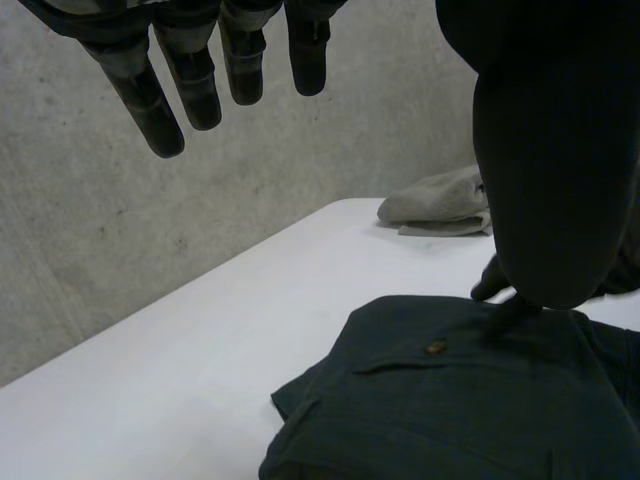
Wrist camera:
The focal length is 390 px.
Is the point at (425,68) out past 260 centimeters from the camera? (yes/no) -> no
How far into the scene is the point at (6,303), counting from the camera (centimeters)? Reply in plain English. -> 54.8 centimeters, roughly.
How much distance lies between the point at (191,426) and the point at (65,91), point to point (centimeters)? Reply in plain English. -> Approximately 52.1 centimeters.
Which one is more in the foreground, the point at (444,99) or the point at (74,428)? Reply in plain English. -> The point at (74,428), it seems.
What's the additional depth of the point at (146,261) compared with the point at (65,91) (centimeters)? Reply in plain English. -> The gap is 10.5 centimeters.
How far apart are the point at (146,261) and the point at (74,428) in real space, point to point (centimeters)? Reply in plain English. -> About 32.2 centimeters apart.
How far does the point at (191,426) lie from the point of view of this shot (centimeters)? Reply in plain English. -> Maybe 36.8 centimeters.
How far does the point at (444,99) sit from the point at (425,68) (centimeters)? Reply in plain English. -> About 16.0 centimeters.
